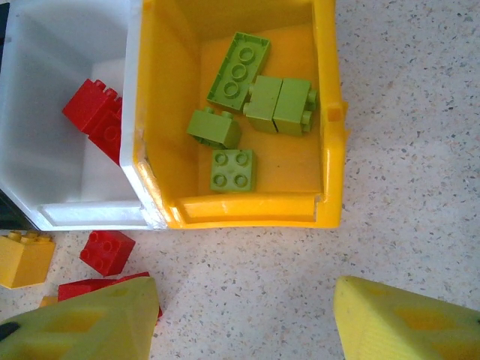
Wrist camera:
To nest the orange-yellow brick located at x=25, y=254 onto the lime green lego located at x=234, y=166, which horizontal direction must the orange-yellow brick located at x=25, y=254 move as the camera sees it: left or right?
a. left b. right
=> b.
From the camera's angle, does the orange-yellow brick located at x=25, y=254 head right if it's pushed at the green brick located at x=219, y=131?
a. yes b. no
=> a.
